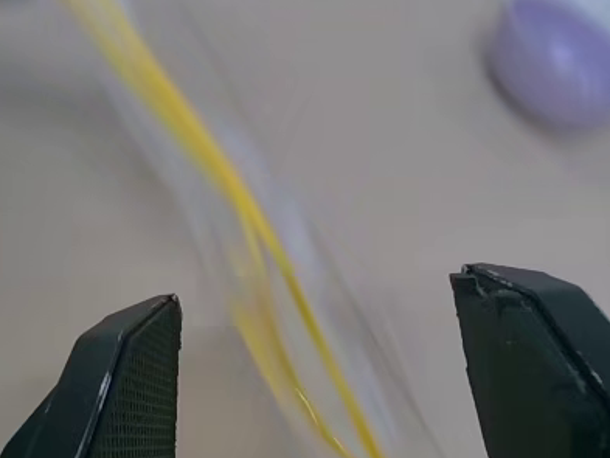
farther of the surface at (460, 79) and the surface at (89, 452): The surface at (460, 79).
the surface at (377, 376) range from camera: 27.8 centimeters.
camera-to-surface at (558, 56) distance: 48.1 centimeters.
